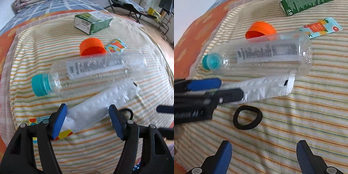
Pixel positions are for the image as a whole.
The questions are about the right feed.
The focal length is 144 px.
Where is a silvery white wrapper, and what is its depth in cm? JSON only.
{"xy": [264, 89], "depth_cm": 16.3}
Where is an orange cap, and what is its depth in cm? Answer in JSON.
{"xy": [260, 29], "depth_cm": 18.6}
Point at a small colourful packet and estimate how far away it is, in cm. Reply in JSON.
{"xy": [320, 27], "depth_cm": 18.0}
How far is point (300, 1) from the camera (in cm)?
20.3
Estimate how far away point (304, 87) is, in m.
0.16
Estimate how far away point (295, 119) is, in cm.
15.5
